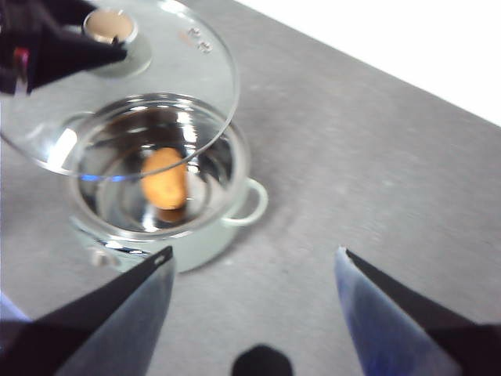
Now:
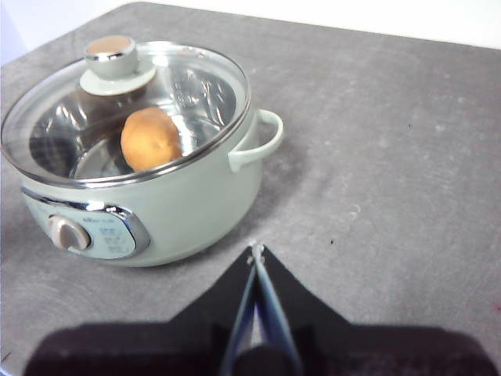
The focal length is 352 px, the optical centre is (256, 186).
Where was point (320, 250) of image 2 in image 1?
[275, 276]
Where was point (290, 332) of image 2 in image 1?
on the gripper
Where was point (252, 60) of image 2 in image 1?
[254, 74]
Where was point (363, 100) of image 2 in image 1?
[338, 142]
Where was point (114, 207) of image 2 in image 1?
[140, 251]
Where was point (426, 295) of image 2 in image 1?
[337, 322]
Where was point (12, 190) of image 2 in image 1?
[43, 181]
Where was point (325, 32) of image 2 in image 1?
[324, 52]
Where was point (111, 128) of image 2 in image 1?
[132, 156]
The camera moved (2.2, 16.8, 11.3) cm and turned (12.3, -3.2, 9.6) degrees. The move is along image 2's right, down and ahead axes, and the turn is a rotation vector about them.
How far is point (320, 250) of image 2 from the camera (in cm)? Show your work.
Match in image 1: (275, 276)
Lens distortion: small
With the camera's turn undone = (275, 276) rotated by (-12.3, 3.2, -9.6) degrees = (320, 356)
Disparity in y = 356 - 250 = 106 px
Pixels from centre = 356 - 186 = 170 px
Depth = (focal length * move down - pixels from centre * move ahead) / disparity = (352 * 16.8 - 170 * 11.3) / 106 = (5913.6 - 1921) / 106 = 3992.6 / 106 = 37.7 cm
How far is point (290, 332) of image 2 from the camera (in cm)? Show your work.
Match in image 1: it moves with the camera, so can't triangulate
Depth ~ 7.5 cm
